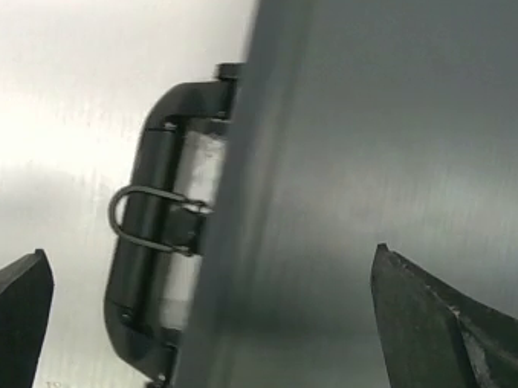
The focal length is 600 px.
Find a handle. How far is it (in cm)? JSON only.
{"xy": [144, 342], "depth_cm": 27.5}
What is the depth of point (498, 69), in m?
0.206
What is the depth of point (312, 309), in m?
0.206
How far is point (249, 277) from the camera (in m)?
0.209
